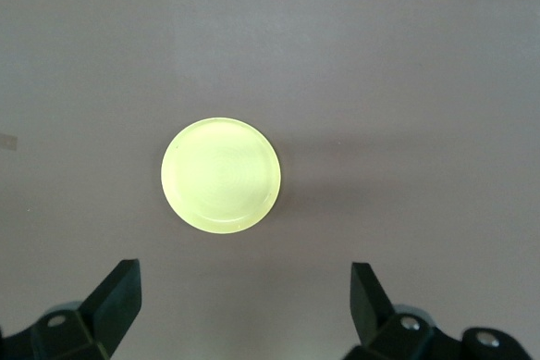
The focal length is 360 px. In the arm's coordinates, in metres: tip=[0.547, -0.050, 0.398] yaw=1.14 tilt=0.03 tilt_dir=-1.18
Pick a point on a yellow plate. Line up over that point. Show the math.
Yellow plate: at (219, 167)
Going straight down, the gripper lands at: (268, 142)
Error right in the image: about -0.077 m
Error up in the image: about -0.040 m
Image right, in the arm's axes = (cos(yaw), sin(yaw)) = (cos(1.14), sin(1.14)) = (0.418, 0.909)
Image up, in the arm's axes = (-sin(yaw), cos(yaw)) = (-0.909, 0.418)
Move = error right * image right + error up * image up = -0.077 * (0.418, 0.909) + (-0.040) * (-0.909, 0.418) = (0.004, -0.087) m
Goal = tip + move = (0.547, -0.050) + (0.004, -0.087) = (0.551, -0.137) m
Length of the move = sqrt(0.004^2 + (-0.087)^2) = 0.087 m
Lined up before the move (within 0.02 m)? 0.087 >= 0.02, so no
